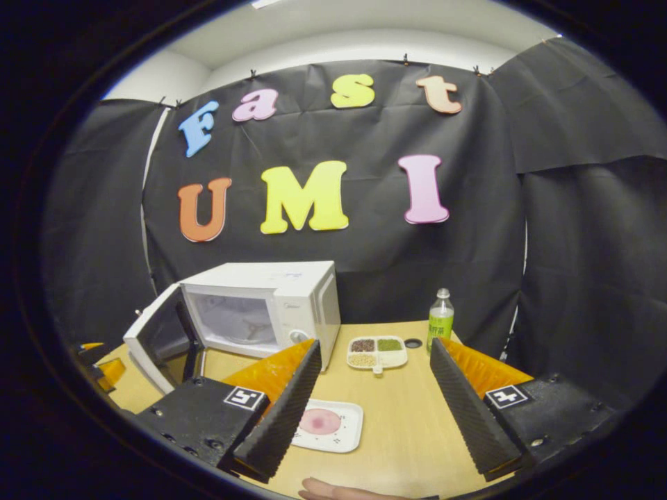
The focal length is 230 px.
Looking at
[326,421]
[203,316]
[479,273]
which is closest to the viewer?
[326,421]

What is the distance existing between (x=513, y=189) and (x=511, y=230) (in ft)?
0.699

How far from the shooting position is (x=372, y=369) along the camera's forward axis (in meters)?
0.520

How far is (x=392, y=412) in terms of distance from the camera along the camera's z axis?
1.129 feet

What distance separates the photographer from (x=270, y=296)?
1.675 ft

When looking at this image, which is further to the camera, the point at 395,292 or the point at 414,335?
the point at 395,292

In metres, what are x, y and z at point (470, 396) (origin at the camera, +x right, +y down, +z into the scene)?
(0.055, 0.072, 0.062)

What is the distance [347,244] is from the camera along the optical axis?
883mm

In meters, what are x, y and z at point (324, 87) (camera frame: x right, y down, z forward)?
(-0.087, -0.913, 0.838)

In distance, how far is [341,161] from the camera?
0.870 metres

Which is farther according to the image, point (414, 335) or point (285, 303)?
point (414, 335)

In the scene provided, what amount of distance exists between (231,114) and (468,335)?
1.710 m

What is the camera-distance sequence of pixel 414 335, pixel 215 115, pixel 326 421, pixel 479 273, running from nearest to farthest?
pixel 326 421
pixel 414 335
pixel 479 273
pixel 215 115

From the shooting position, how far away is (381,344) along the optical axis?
0.642 meters

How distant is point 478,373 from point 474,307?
92.8 centimetres

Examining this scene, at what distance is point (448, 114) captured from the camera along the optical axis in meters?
0.754

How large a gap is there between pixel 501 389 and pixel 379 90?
3.936 feet

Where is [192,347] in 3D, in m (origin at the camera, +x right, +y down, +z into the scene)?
(-0.434, 0.314, 0.509)

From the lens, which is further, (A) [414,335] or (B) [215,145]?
(B) [215,145]

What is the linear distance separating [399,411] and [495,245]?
0.803m

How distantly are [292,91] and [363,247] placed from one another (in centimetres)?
96.3

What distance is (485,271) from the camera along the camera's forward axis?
78.7 cm

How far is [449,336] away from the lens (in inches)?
19.42
